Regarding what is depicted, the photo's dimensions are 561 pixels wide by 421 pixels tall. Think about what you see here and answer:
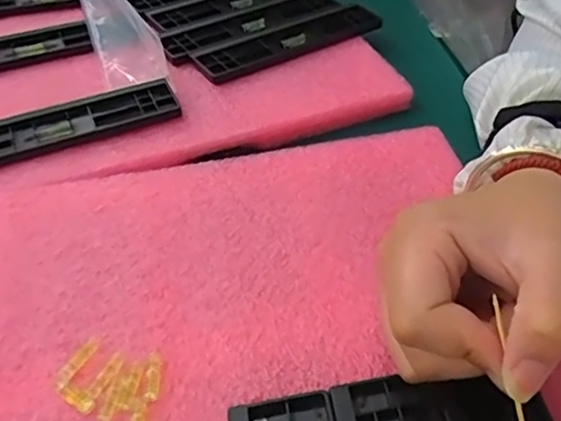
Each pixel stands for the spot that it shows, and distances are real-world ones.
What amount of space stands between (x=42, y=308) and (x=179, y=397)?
0.089 meters

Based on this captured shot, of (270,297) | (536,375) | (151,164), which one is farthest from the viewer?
(151,164)

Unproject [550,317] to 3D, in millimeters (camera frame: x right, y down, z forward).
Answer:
(91, 36, 194)

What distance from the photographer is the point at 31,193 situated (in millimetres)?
366

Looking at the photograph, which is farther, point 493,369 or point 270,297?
point 270,297

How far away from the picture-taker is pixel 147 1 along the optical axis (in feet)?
1.766

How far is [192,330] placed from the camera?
29.3cm

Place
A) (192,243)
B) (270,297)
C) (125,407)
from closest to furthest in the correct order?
1. (125,407)
2. (270,297)
3. (192,243)

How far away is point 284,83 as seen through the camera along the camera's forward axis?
448 mm

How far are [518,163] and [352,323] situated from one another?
0.114m

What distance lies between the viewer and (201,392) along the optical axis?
0.269 metres

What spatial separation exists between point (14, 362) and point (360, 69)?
306mm

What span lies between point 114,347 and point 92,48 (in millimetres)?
286

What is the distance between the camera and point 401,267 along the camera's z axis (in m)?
0.225

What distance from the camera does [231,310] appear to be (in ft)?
0.984

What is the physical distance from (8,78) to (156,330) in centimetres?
27.4

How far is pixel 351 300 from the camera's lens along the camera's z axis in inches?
11.78

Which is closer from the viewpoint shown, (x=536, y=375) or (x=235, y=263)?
(x=536, y=375)

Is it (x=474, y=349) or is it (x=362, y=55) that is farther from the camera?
(x=362, y=55)

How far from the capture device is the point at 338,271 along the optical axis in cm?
31.3

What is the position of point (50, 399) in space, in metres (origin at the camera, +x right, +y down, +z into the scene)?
(-0.098, 0.081, 0.272)

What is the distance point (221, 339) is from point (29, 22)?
0.363 m

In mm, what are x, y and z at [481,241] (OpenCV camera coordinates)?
(79, 12, 227)
